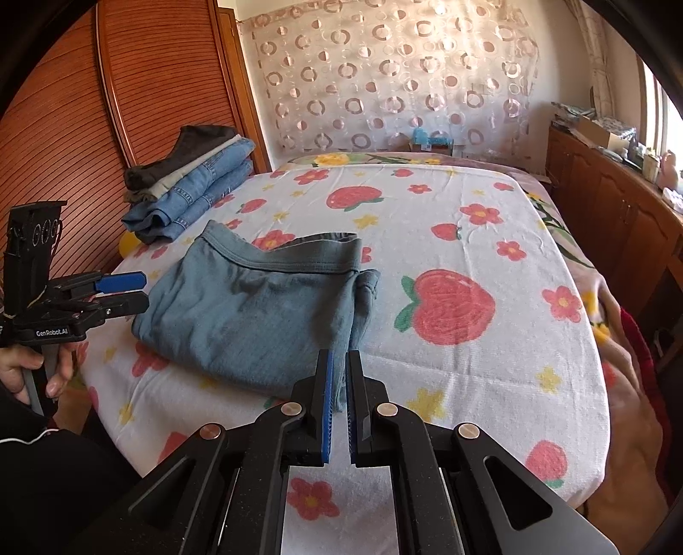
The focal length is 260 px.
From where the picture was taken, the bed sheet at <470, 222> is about 0.28 m away.
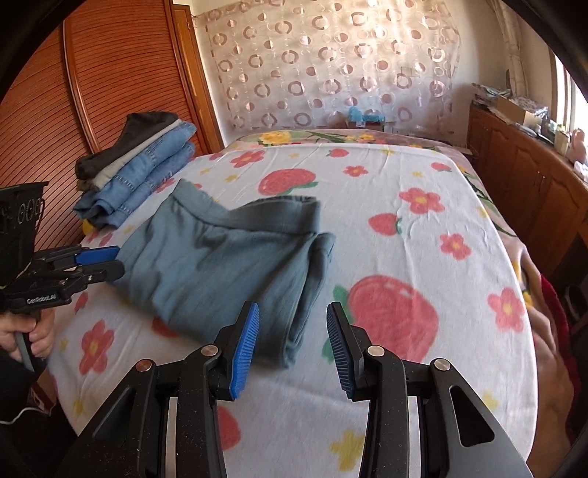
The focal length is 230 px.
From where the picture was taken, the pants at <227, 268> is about 0.19 m away.
